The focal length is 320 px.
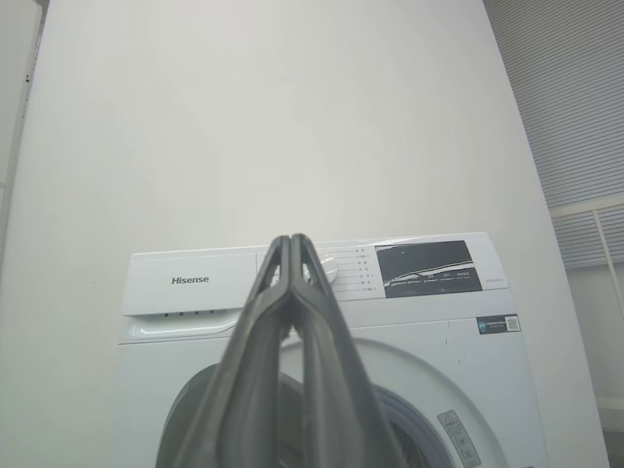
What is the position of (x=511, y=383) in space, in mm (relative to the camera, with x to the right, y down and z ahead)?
(295, 221, 481)

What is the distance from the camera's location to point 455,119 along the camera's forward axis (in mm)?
1265

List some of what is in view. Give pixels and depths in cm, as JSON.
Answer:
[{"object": "panel", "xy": [428, 267], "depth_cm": 52.1}]

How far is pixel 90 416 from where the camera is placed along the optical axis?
0.92 m

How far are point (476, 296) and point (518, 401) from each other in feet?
0.52

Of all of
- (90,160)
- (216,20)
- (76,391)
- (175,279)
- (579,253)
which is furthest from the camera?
(579,253)

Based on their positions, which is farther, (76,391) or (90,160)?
(90,160)

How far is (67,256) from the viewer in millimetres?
996

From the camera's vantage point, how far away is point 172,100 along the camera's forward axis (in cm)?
114.5

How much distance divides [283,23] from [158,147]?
727 millimetres

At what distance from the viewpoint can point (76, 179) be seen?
1046 mm

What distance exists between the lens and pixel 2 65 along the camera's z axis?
3.208 ft

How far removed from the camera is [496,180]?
4.018ft

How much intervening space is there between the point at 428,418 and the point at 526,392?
0.15 m

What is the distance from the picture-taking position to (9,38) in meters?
1.00

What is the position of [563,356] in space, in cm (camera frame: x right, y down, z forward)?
(85.6, 41.8, 110.7)

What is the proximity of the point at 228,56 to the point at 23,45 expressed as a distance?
29.49 inches

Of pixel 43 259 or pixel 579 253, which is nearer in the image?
pixel 43 259
